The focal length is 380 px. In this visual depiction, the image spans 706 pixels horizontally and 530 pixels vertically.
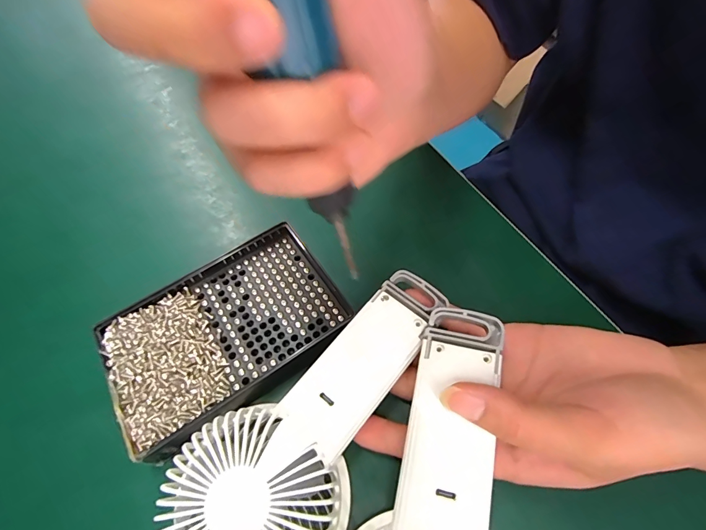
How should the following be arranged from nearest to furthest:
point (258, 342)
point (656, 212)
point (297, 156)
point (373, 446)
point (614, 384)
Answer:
point (297, 156) → point (614, 384) → point (373, 446) → point (258, 342) → point (656, 212)

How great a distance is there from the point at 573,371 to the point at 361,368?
0.358ft

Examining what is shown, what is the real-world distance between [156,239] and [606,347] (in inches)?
11.92

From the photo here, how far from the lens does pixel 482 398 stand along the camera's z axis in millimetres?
160

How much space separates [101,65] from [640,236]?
55.3 cm

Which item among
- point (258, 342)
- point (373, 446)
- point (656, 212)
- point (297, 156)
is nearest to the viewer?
point (297, 156)

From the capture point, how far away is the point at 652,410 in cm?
15.2

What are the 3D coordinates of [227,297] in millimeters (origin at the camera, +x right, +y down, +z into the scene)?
(-82, 21, 247)

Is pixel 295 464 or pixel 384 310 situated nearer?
pixel 295 464

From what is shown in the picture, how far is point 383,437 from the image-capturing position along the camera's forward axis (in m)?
0.20

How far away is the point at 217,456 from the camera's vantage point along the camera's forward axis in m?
0.18

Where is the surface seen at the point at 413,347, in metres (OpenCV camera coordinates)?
(0.032, 0.044, 0.201)

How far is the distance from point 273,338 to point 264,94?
0.16 m

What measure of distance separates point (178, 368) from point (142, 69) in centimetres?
35.4

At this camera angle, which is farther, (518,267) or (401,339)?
(518,267)

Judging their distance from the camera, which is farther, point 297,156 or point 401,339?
point 401,339

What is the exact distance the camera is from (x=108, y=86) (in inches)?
15.57

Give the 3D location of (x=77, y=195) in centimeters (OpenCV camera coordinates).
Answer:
(-22.2, -5.5, 30.2)

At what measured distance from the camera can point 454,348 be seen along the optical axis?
0.19 meters

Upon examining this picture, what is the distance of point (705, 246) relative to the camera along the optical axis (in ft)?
0.86

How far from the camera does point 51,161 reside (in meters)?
0.33

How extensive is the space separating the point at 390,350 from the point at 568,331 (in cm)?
10.2

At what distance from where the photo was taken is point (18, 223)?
0.945 ft
